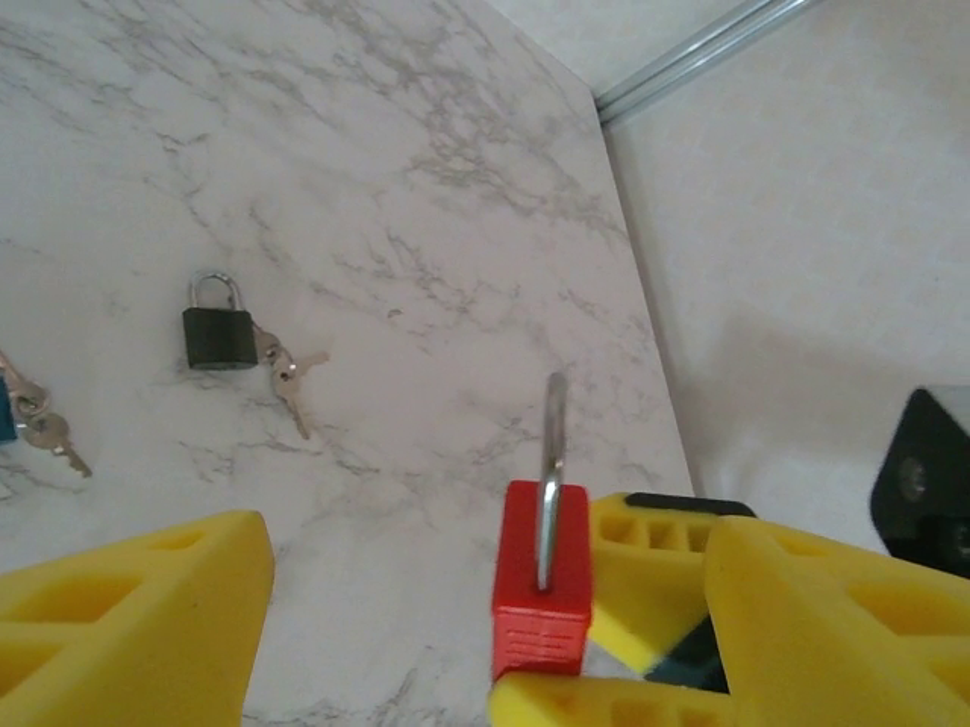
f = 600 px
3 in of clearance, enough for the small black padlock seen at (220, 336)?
Yep.
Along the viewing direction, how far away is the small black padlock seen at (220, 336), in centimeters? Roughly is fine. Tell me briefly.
The range from the camera to the small black padlock seen at (220, 336) is 28 cm.
